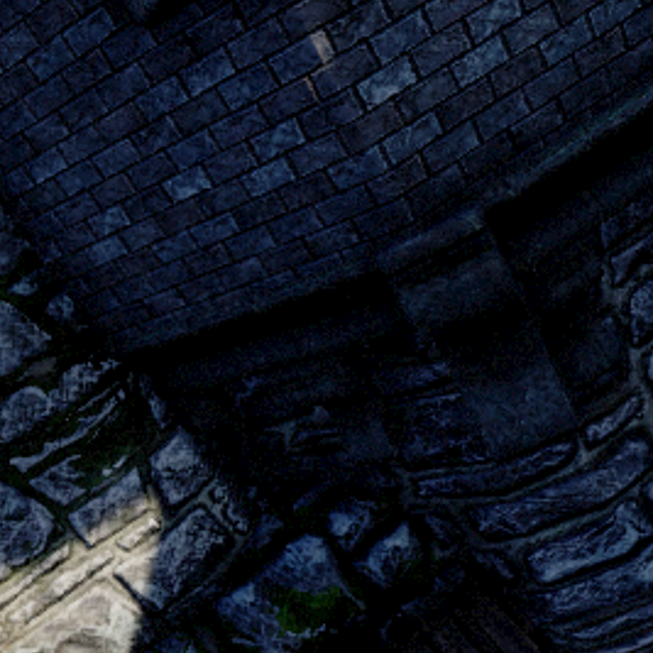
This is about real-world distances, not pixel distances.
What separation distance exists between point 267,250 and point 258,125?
592 mm

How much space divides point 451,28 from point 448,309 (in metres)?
1.15

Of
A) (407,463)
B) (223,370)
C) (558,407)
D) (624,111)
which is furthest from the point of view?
(407,463)

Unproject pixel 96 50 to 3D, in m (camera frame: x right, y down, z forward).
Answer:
(-0.97, -1.16, 3.52)

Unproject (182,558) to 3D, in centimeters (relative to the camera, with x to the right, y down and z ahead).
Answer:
(-87, 144, 477)

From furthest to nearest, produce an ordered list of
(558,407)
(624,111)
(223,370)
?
(223,370) > (558,407) > (624,111)

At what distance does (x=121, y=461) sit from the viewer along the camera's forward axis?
4.57 metres

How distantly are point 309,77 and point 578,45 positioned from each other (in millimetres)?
1213

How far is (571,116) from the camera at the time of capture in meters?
3.51

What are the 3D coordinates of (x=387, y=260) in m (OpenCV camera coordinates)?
(0.27, -0.27, 3.34)

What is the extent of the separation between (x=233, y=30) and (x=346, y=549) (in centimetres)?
311

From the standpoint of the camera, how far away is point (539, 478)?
15.1 feet

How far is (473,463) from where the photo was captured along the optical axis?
15.2ft

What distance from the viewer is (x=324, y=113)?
3.26m

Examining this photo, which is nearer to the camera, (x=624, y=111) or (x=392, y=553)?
(x=624, y=111)

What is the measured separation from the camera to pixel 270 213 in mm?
3627

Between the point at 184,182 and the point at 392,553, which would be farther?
the point at 392,553

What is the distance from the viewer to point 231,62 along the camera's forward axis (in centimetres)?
331

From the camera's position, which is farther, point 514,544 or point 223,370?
point 514,544

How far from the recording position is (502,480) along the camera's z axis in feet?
15.2

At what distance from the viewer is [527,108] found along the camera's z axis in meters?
3.44

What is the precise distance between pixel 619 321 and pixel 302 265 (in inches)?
76.8

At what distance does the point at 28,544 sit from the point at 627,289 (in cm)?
370
